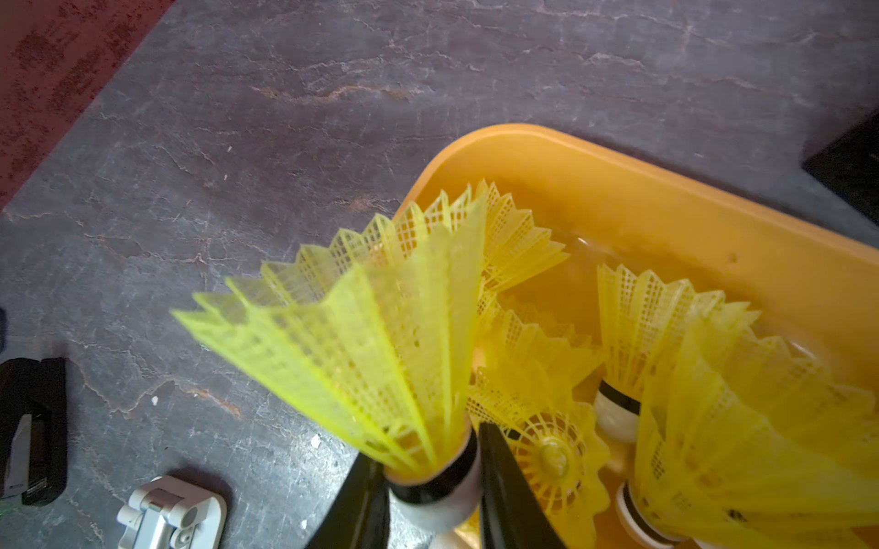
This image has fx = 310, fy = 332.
Sliding the shuttlecock seen at (648,309) over to the shallow orange-yellow plastic storage box seen at (627,212) would move it in the image in this vertical direction: up.
In image coordinates, the gripper lies on the following side of the shuttlecock seen at (648,309): left.
To bring the shallow orange-yellow plastic storage box seen at (627,212) to the horizontal middle of the image, push it to the left.
